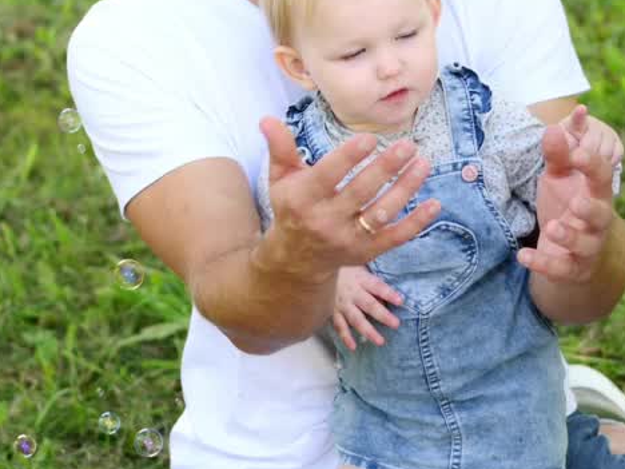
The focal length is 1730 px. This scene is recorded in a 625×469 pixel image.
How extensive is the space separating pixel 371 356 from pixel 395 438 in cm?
13

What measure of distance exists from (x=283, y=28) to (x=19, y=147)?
7.91ft

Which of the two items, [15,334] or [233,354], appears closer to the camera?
[233,354]

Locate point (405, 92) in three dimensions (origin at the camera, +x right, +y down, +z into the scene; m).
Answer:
(0.13, -0.19, 2.36)

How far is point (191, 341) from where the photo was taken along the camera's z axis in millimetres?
2743

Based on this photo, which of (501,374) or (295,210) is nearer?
(295,210)

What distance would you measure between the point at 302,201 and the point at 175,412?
172cm

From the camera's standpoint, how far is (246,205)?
2509mm

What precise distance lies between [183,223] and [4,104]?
8.45 feet

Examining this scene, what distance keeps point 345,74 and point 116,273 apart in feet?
6.01

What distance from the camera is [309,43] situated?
92.9 inches

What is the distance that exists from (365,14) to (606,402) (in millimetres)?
1025

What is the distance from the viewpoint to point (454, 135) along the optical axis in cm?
241

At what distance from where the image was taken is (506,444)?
8.12 ft

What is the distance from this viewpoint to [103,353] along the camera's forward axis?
3.81m

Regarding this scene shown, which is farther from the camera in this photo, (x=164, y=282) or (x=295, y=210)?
(x=164, y=282)

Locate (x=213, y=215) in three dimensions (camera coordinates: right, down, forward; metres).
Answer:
(-0.14, -0.03, 2.49)

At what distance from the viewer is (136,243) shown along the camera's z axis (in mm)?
4255

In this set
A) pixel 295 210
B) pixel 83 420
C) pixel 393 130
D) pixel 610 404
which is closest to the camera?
pixel 295 210

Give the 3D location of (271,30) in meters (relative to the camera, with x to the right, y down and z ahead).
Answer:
(-0.06, -0.29, 2.46)

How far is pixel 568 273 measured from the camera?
2302 mm

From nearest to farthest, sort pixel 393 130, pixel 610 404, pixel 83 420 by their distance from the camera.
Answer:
1. pixel 393 130
2. pixel 610 404
3. pixel 83 420

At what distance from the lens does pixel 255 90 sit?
2631 millimetres
